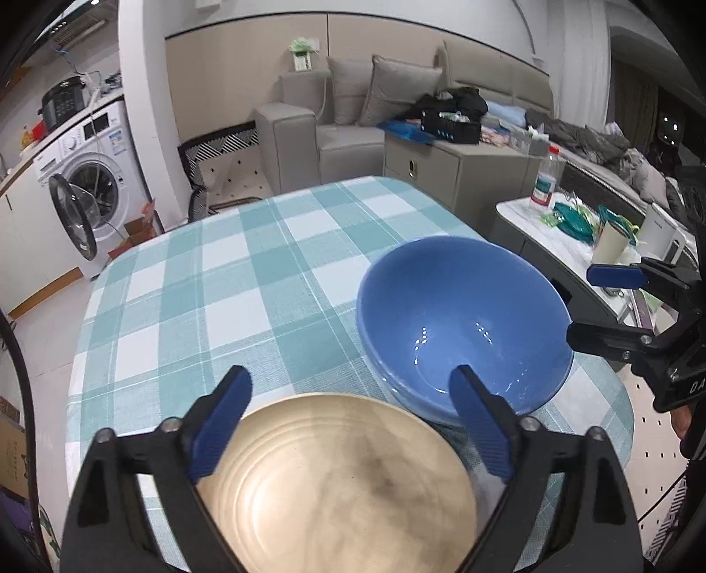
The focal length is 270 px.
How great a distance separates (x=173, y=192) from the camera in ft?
3.494

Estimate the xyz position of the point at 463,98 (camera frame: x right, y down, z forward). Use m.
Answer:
(0.665, -1.155, 1.191)

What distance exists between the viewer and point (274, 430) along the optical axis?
183 mm

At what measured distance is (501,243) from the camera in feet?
2.244

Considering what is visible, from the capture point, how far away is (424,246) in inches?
9.22

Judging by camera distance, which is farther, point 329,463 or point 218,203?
point 218,203

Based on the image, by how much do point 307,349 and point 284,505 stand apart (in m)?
0.156

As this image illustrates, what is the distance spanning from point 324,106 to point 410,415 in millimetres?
1732

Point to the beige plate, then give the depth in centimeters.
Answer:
(340, 485), 16.4 centimeters

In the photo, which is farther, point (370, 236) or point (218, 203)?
point (218, 203)

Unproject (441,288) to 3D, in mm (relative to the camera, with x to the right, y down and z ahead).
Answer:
(87, -4, 250)

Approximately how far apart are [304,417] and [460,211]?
0.754 meters

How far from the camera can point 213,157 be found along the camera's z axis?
1448 millimetres

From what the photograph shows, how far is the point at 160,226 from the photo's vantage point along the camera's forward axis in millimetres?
1138

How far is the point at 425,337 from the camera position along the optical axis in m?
0.245

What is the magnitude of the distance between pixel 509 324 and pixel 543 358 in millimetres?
54

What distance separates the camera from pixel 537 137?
67.0cm

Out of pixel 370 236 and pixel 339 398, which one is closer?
pixel 339 398
